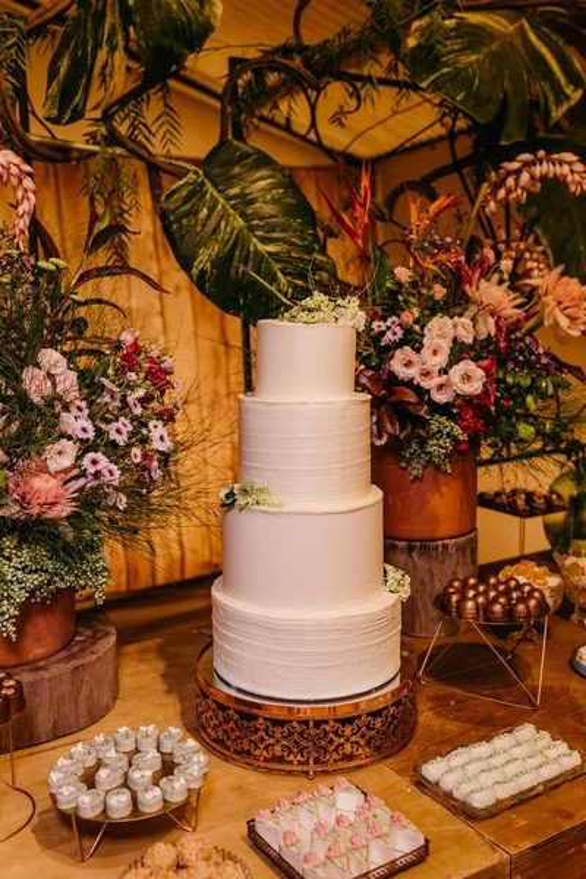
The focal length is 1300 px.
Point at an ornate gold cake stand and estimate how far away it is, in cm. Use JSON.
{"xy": [305, 724], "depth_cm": 180.5}
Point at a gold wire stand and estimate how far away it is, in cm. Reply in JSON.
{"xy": [132, 819], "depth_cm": 161.3}
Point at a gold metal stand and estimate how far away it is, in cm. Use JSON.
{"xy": [495, 661], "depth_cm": 219.1}
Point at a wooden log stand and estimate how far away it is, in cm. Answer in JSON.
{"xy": [429, 575], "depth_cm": 225.9}
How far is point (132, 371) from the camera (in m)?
1.915
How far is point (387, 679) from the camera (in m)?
1.890
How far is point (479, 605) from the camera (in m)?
1.963
